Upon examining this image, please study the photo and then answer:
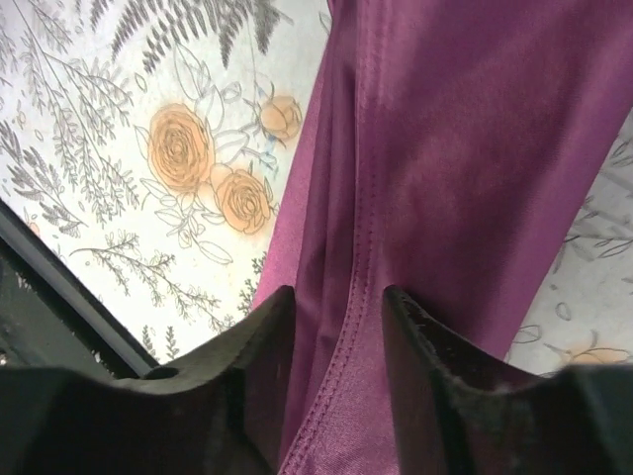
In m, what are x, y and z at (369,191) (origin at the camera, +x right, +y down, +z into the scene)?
(0.017, -0.014, 0.134)

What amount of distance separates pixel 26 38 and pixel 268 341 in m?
0.235

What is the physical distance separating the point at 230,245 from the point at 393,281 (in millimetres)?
84

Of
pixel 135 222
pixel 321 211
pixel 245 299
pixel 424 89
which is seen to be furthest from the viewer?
pixel 135 222

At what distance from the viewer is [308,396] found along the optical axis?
161 millimetres

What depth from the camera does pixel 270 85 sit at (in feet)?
0.540

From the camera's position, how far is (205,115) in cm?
18.4

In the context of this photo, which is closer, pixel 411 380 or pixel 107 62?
pixel 411 380

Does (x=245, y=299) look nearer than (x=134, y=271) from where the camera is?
Yes

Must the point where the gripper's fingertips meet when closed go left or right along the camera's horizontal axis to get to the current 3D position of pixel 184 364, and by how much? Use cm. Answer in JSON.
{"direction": "left", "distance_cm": 3.3}

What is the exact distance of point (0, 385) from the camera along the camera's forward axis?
0.034m

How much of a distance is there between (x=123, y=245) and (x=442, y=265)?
6.80 inches

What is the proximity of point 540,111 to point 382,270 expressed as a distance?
6.5cm

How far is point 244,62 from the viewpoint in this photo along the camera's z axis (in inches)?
6.61

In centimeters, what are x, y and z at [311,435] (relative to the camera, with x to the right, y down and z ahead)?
(-0.2, 7.5, 16.2)

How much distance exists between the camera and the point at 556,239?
0.121 m

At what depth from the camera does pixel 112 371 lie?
264 millimetres

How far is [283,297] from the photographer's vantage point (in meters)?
0.131

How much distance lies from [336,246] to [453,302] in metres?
0.042

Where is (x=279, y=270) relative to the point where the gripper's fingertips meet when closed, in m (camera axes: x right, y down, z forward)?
(-0.022, -0.007, 0.025)

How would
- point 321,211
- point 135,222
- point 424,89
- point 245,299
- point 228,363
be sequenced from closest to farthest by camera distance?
point 228,363, point 424,89, point 321,211, point 245,299, point 135,222

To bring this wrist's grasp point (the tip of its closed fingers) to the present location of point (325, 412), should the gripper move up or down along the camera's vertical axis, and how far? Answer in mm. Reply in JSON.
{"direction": "down", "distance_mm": 44}

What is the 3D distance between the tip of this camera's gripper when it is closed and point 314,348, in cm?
2.6

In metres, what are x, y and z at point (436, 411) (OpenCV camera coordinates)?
(0.018, 0.026, 0.063)

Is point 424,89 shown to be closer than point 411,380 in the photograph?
No

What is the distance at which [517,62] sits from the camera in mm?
110

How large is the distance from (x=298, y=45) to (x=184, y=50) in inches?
2.20
